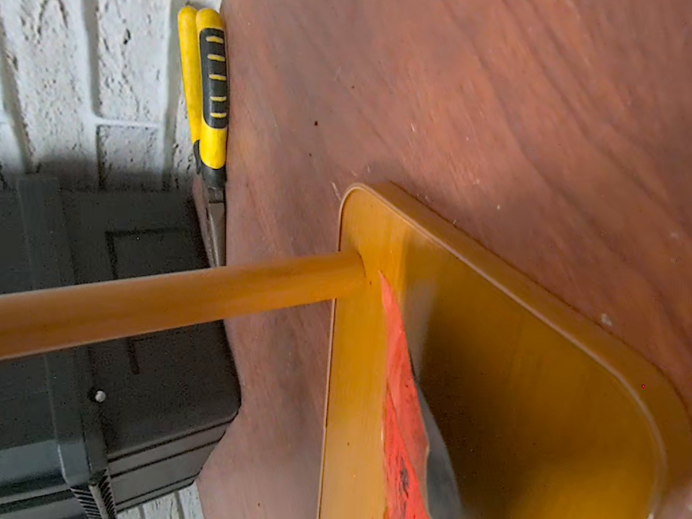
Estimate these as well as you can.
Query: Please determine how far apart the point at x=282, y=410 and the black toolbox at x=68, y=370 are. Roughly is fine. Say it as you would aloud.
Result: Fifteen centimetres
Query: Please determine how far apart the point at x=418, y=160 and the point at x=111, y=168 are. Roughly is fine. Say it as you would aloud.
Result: Thirty-eight centimetres
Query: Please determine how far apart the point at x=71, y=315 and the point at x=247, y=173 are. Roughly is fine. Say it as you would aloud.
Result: Eighteen centimetres
